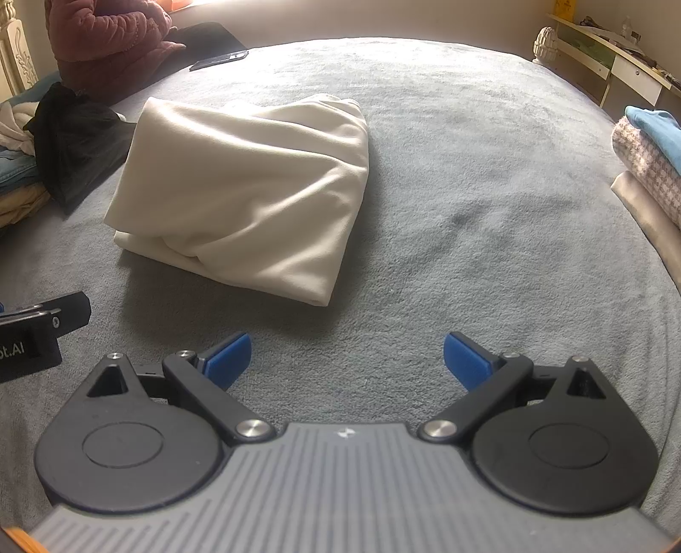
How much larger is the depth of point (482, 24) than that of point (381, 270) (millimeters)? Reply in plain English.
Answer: The camera's distance to point (482, 24) is greater than its distance to point (381, 270) by 890mm.
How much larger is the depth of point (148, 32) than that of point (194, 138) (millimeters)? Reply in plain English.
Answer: The camera's distance to point (148, 32) is greater than its distance to point (194, 138) by 392mm.
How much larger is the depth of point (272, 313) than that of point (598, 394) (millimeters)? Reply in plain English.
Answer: The camera's distance to point (272, 313) is greater than its distance to point (598, 394) by 160mm.
